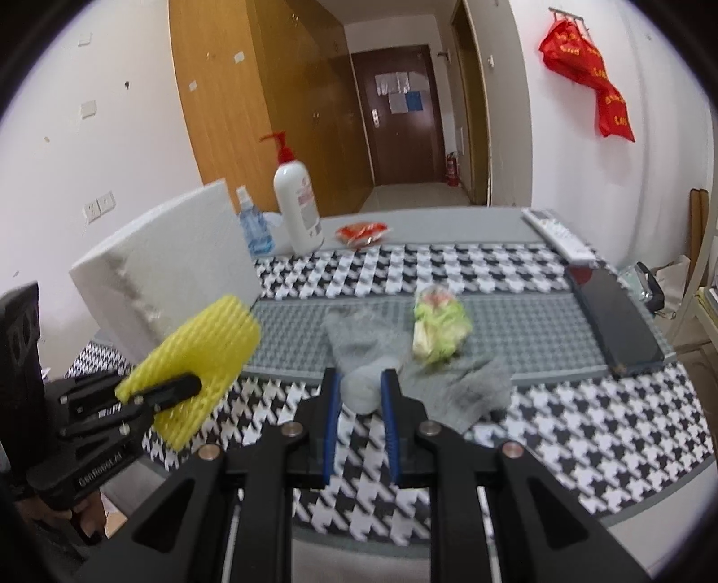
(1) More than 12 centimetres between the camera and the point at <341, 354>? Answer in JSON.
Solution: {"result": true}
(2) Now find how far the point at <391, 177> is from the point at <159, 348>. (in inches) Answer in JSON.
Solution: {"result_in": 154.4}
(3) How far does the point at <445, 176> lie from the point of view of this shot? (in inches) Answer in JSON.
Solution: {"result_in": 133.7}
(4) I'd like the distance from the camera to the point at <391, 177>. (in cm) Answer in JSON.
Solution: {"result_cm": 356.2}
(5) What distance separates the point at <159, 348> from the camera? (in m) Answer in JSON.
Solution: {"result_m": 0.141}
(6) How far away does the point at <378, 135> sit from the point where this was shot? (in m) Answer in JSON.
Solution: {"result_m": 3.210}
